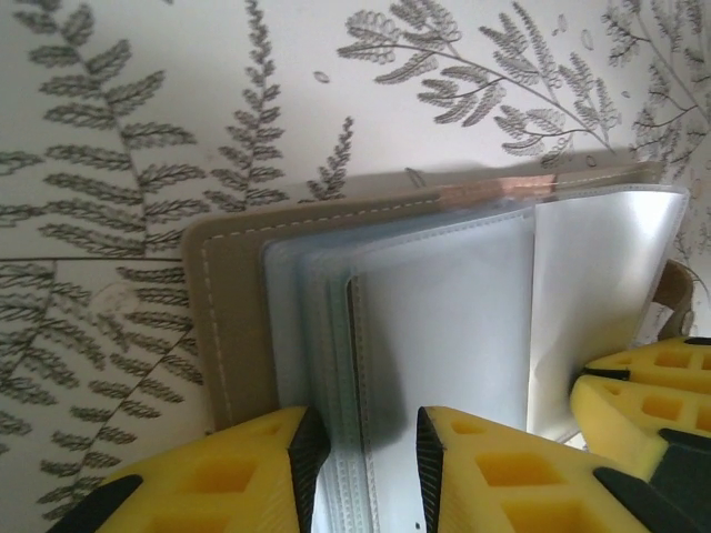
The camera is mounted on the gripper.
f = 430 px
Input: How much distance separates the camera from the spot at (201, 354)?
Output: Roughly 8.4 centimetres.
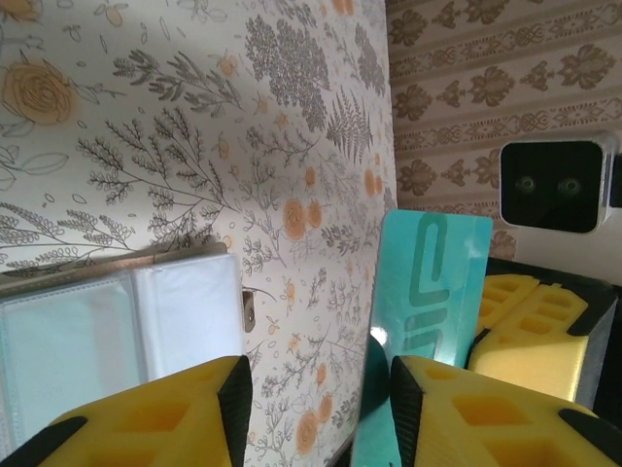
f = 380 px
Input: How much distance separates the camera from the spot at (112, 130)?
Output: Roughly 19.8 centimetres.
